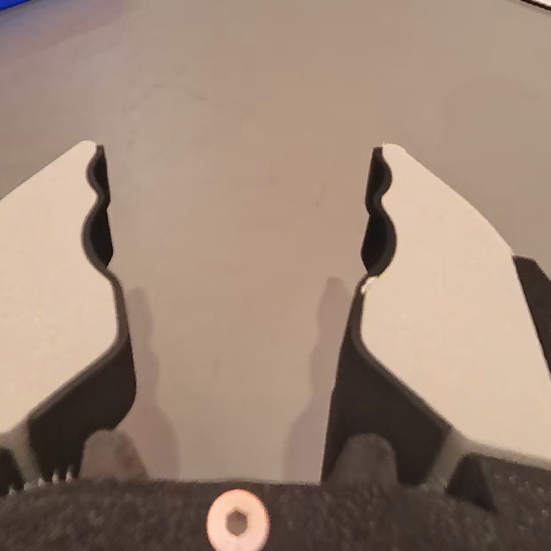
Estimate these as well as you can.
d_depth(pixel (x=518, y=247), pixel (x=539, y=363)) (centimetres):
14
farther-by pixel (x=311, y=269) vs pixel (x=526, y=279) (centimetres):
13
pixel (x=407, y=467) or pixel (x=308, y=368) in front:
pixel (x=407, y=467)
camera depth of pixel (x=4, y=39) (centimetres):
39
